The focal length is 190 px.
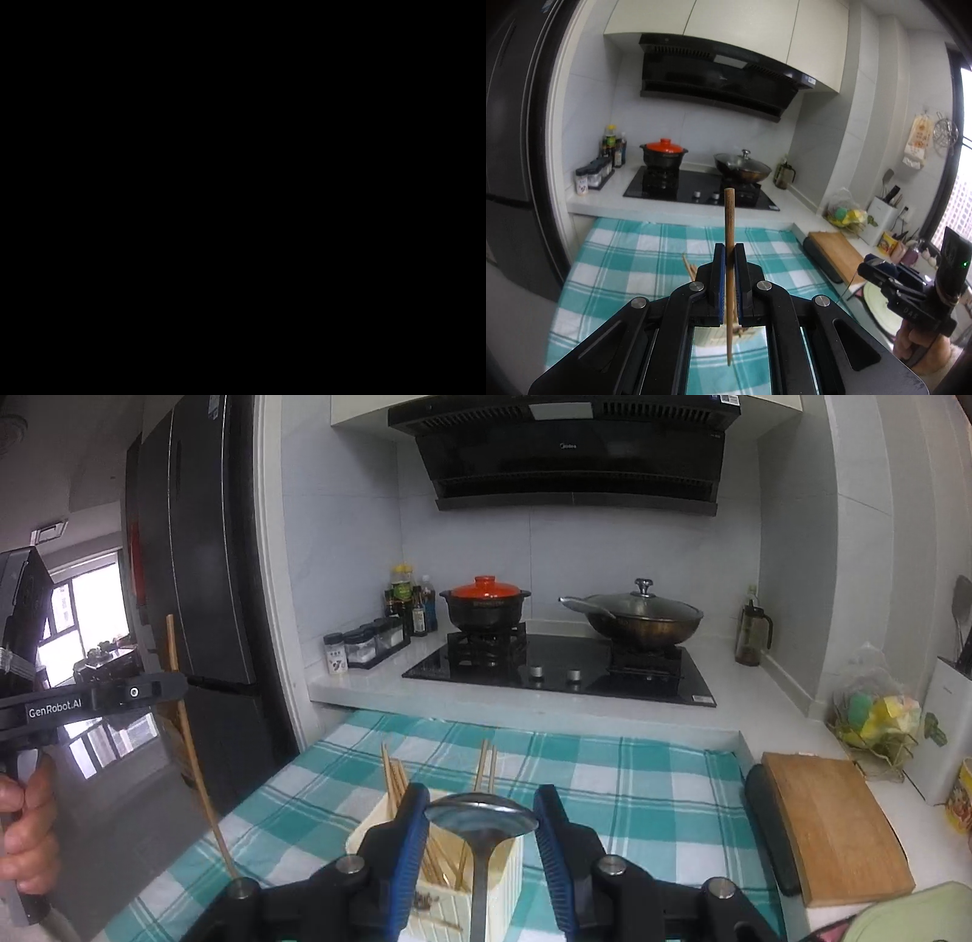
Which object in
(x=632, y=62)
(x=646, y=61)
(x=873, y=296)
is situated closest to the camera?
(x=873, y=296)

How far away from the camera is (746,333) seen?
32.0 centimetres

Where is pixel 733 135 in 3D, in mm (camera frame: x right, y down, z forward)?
(40, -427, 1172)

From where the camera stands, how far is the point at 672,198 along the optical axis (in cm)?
77.3

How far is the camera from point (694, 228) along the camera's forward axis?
2.353 ft

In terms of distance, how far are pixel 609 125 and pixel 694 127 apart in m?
0.538

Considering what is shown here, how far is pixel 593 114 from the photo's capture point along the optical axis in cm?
65.5

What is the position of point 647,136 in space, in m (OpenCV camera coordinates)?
(-0.493, -0.403, 1.042)

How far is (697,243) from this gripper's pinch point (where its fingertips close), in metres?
0.543

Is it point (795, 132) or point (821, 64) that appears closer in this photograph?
point (821, 64)

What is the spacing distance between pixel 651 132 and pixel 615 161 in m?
0.284

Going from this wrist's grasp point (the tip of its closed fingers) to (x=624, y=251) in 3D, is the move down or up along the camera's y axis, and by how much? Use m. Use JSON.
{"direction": "down", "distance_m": 0.125}

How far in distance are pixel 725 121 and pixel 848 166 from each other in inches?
31.16

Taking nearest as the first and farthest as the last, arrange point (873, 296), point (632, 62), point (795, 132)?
1. point (873, 296)
2. point (632, 62)
3. point (795, 132)

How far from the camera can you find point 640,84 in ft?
2.879

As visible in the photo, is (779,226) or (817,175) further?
(817,175)

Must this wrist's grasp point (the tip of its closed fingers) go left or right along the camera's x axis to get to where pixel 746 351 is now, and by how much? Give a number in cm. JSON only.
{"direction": "right", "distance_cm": 4.2}

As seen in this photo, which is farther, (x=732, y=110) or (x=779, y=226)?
(x=732, y=110)

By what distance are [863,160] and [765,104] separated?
0.669m

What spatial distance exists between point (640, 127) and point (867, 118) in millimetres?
1357

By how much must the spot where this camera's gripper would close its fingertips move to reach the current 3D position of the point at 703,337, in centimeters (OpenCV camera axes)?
(-4.6, 22.9, 16.1)

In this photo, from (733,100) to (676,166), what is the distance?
515mm

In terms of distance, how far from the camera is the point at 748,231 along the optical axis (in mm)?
776

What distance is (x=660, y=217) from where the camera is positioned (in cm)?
67.8

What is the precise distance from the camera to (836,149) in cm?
86.1

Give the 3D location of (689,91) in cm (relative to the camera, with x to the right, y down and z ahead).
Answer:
(-21.1, -61.1, 90.2)

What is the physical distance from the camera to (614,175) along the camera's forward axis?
33.72 inches
